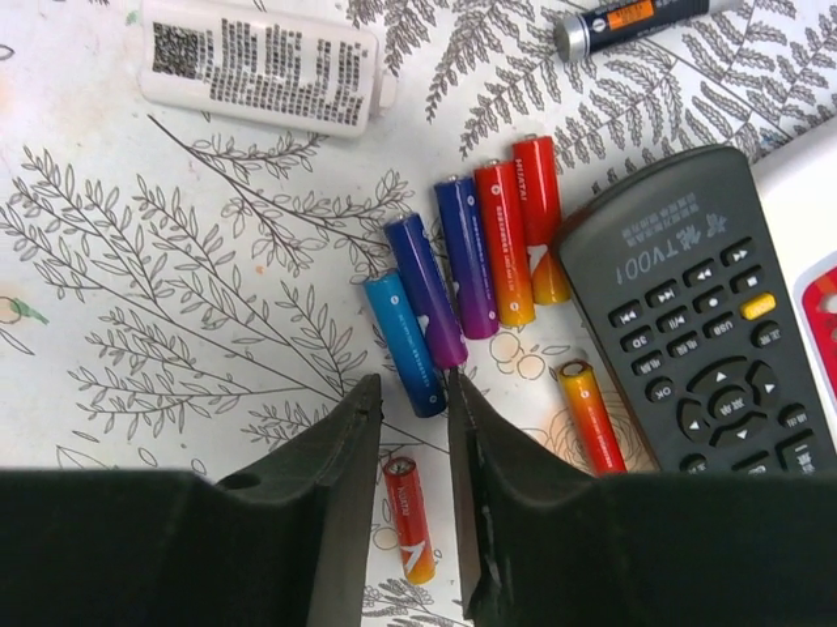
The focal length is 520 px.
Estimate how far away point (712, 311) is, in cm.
12.2
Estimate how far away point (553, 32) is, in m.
0.124
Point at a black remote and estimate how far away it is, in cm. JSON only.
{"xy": [670, 261], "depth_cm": 11.8}
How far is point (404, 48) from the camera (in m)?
0.124
